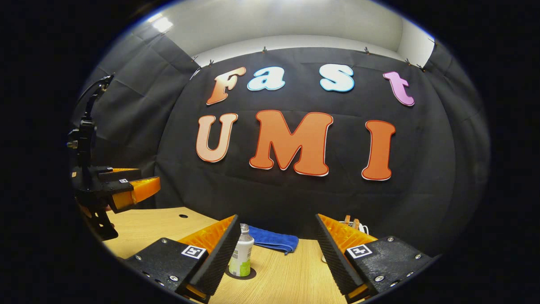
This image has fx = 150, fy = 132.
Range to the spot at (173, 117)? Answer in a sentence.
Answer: From the viewpoint of this photo, the spot at (173, 117) is 83.3 cm away.
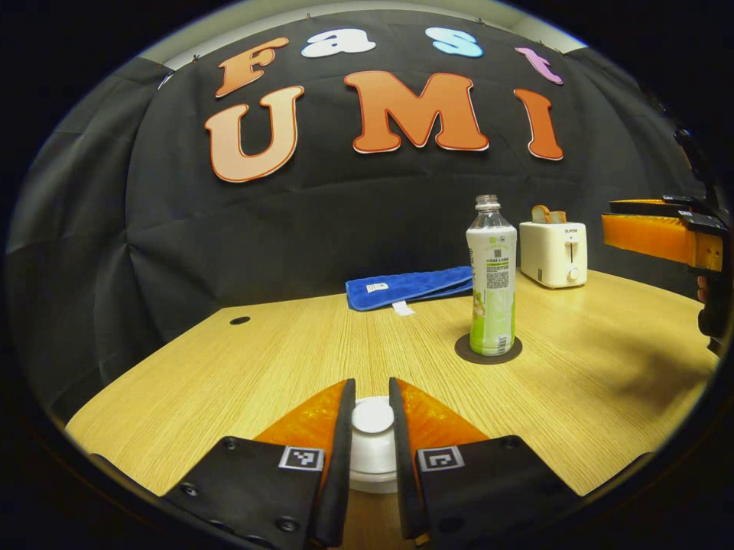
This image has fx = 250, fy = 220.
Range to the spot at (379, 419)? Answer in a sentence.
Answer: From the viewpoint of this photo, the spot at (379, 419) is 10.0 cm away.
